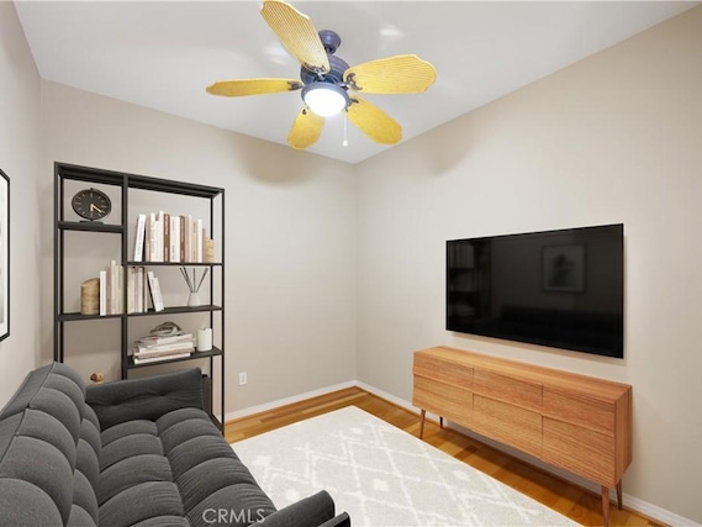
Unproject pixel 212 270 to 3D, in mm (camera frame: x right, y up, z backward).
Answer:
(-1233, -67, -3158)

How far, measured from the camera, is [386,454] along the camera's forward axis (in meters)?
2.54

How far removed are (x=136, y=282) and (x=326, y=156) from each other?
7.54 ft

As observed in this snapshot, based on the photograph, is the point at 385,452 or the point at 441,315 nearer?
the point at 385,452

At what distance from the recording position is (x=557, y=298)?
2.26m

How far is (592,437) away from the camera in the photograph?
181 cm

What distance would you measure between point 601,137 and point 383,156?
2124 millimetres

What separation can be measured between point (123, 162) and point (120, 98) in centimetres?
48

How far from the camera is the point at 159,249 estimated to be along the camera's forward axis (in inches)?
101

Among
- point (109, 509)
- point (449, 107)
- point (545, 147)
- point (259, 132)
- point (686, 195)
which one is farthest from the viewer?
point (259, 132)

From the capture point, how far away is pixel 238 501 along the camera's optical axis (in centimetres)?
136

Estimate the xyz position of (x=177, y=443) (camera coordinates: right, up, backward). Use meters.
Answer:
(-0.91, -0.94, -1.85)

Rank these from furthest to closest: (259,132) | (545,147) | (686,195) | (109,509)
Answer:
(259,132)
(545,147)
(686,195)
(109,509)

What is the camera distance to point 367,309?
401 centimetres

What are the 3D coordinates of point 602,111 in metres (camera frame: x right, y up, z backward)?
(1.58, 0.95, -2.09)

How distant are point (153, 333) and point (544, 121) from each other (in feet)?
10.8

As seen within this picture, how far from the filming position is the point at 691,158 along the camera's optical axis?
1.74 metres

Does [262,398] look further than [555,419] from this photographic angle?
Yes

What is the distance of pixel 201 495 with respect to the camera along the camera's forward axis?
1443mm

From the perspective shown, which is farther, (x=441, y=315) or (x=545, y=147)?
(x=441, y=315)

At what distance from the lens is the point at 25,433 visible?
3.81 ft

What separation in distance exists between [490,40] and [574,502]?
2791 millimetres

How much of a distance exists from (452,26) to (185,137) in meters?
2.32
